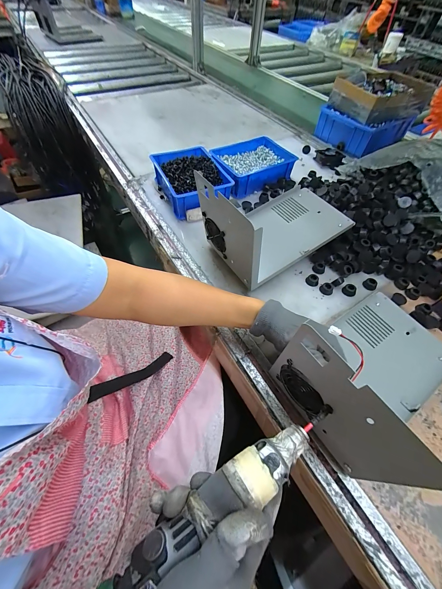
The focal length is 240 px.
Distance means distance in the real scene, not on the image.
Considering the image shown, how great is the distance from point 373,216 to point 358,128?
0.41 m

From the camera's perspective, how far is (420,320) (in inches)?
16.51

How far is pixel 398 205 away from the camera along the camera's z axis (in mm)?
536

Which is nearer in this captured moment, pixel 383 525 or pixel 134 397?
pixel 383 525

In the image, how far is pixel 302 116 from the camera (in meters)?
0.97

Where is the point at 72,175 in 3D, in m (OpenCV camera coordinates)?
(-0.608, -0.489, 0.990)

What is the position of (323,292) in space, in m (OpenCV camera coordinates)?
(0.195, -0.004, 0.459)

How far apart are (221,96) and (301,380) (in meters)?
1.20

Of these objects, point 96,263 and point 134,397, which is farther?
point 134,397

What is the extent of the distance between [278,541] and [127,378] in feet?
1.55

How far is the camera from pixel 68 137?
95.6 cm

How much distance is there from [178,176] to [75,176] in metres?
0.69

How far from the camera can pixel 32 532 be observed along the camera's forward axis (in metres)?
0.19

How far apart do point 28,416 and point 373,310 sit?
1.599ft

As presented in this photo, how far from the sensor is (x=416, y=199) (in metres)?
0.53

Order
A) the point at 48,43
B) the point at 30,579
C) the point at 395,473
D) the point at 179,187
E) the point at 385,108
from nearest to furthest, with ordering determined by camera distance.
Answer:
the point at 395,473
the point at 30,579
the point at 179,187
the point at 385,108
the point at 48,43

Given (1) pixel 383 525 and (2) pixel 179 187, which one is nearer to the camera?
(1) pixel 383 525

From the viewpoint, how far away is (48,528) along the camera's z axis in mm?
203

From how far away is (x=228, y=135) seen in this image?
0.85m

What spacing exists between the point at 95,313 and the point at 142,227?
37.8 cm

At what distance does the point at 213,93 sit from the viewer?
1.05 meters

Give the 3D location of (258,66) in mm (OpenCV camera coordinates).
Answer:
(199, -1201, 1273)

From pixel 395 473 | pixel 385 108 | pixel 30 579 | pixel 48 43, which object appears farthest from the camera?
pixel 48 43
